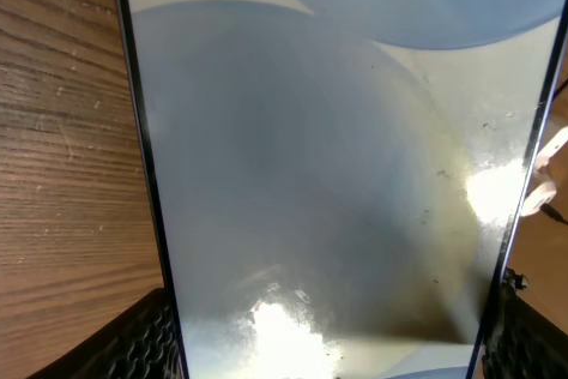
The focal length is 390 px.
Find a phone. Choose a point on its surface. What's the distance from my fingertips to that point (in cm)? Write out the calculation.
Where the fingertips would meet: at (311, 311), depth ≈ 9.5 cm
Phone: at (344, 76), depth ≈ 6.7 cm
Ahead = object depth - fingertip depth = 6.7 - 9.5 = -2.8 cm
Right of the fingertips ≈ 0.6 cm
Down from the fingertips ≈ -5.0 cm
Distance = √(ahead² + right² + down²) = √((-2.8)² + 0.6² + (-5.0)²) = 5.8 cm
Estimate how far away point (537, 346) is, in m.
0.07
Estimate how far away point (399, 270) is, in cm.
8.4
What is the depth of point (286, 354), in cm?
9.4
